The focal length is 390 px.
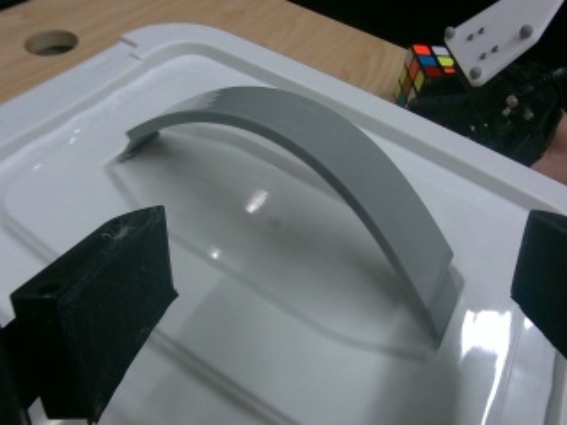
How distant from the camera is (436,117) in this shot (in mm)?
303

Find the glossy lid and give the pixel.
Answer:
(108, 177)

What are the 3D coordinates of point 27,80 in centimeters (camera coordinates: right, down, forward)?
(-23.9, -12.4, 37.3)

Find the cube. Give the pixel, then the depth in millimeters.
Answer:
[429,62], 337 millimeters

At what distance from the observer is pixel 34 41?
16.47 inches

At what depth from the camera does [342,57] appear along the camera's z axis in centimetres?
43.6

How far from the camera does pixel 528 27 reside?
21.2 cm

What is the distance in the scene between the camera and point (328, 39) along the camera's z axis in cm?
45.6

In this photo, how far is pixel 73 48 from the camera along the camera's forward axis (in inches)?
16.03

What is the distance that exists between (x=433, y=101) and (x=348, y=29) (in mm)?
222

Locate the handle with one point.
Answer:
[330,151]

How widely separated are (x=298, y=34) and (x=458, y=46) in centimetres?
25.4

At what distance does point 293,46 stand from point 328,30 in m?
0.062

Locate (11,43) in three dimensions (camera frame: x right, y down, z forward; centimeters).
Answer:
(-27.5, -17.2, 40.5)

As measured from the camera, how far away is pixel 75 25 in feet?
1.423

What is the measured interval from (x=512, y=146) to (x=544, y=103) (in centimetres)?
3.2

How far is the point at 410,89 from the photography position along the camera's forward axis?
0.360 m
